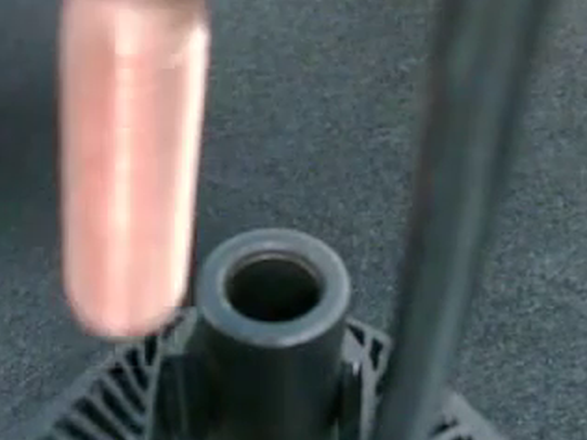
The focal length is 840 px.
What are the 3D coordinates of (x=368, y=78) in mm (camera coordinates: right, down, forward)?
(23, -44, 259)

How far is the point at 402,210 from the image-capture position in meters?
0.230

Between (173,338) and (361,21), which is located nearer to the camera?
(173,338)

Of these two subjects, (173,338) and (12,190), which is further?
(12,190)

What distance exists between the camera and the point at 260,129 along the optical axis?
0.256m

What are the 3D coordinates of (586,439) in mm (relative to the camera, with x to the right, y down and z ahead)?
(66, 49, 187)

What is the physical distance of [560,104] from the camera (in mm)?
242

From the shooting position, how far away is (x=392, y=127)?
0.808 ft

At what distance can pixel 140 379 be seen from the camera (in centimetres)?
11.2

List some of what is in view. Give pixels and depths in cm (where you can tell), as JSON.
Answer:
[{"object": "short black cylindrical sleeve", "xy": [266, 426], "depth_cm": 11.8}, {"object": "black cable", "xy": [480, 142]}]

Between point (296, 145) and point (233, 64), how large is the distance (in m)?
0.043

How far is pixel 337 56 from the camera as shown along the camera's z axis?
0.877 ft

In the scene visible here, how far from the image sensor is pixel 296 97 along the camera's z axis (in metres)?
0.260

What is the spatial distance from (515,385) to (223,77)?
0.136 metres

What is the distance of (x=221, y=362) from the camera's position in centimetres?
11.1
